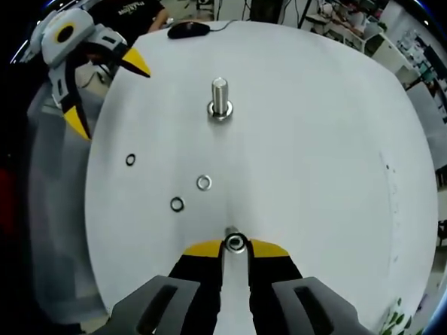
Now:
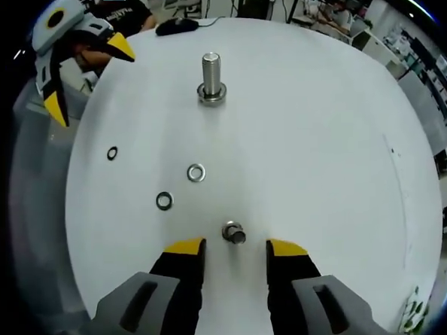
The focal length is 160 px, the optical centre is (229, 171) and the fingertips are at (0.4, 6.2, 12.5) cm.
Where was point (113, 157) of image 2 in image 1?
[131, 163]
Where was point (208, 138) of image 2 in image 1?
[215, 152]
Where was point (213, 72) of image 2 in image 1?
[221, 96]
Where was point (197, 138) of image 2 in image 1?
[206, 152]
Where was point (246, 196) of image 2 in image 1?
[246, 204]
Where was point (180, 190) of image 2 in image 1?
[191, 196]
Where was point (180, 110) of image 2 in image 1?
[191, 124]
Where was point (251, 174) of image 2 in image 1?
[252, 186]
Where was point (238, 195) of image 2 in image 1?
[240, 202]
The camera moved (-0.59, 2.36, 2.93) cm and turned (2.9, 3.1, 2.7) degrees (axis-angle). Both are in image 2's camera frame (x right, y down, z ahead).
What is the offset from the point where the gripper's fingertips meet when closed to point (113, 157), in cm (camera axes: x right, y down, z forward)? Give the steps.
Same point in image 1: (131, 163)
Lens distortion: too large to triangulate
Estimated depth ≈ 16.2 cm
Right of the camera ≈ -14.5 cm
Down from the camera ≈ -1.8 cm
Offset = (right, down, depth) − fingertips = (-14.5, -1.8, 16.2) − (0.4, 6.2, 12.5) = (-14.9, -8.0, 3.7) cm
Between the fingers? no
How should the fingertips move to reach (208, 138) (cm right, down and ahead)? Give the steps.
Same point in image 1: (215, 152)
Lens distortion: small
With the camera's turn undone = (215, 152) rotated by (-2.9, -3.1, -2.7) degrees = (206, 161)
Disparity in y = 161 − 138 = 23 px
Pixels from centre = 161 − 171 = -10 px
Depth = (focal length × move down − pixels from centre × move ahead) / disparity = (160 × 2.36 − (-10) × 2.93) / 23 = (377.6 − (-29.3)) / 23 = 406.9 / 23 = 17.7 cm
Right of the camera = (x − centre x) × depth / focal length = (208 − 229) × 17.7 / 160 = -2.3 cm
Down from the camera = (y − centre y) × depth / focal length = (138 − 171) × 17.7 / 160 = -3.7 cm
Offset = (right, down, depth) − fingertips = (-2.3, -3.7, 17.7) − (0.4, 6.2, 12.5) = (-2.7, -9.9, 5.2) cm
Between the fingers? no
